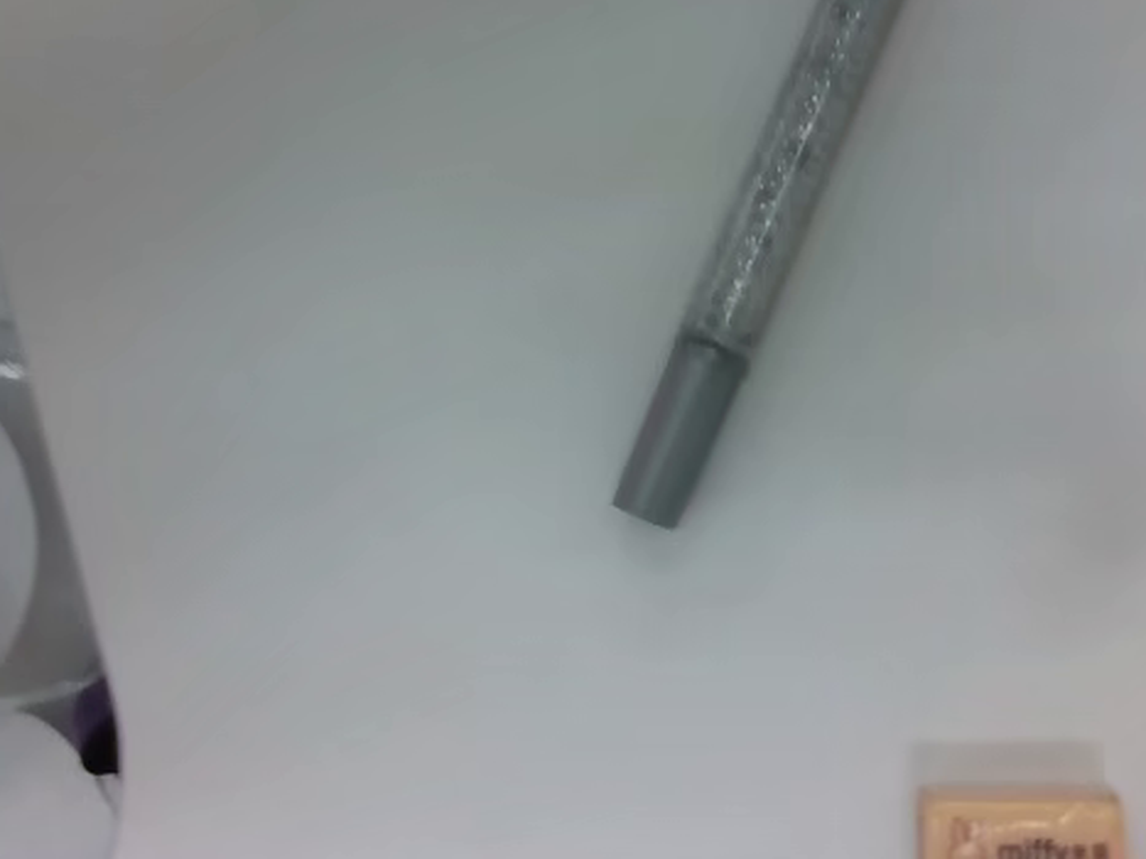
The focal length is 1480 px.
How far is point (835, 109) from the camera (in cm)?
26.3
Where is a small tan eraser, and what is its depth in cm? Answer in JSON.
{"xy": [963, 820], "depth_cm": 24.6}
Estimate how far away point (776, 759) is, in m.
0.254
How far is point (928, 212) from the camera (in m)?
0.266
